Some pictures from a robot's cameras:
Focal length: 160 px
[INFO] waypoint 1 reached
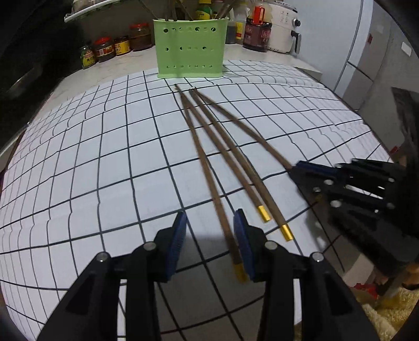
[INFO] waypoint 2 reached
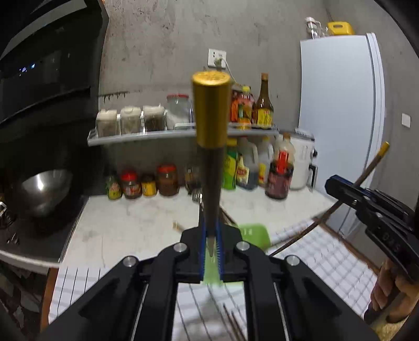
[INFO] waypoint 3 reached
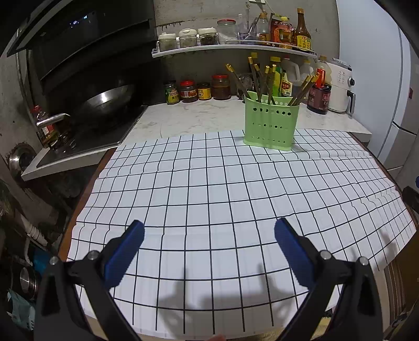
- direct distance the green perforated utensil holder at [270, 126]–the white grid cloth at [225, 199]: 22.5 cm
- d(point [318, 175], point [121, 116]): 78.9 cm
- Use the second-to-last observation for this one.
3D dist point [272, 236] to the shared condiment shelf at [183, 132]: 46.6 cm
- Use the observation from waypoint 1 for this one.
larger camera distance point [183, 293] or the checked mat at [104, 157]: the checked mat at [104, 157]
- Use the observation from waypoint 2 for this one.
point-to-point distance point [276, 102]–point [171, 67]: 58.5 cm
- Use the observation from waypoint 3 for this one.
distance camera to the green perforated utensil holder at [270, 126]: 37.7 cm
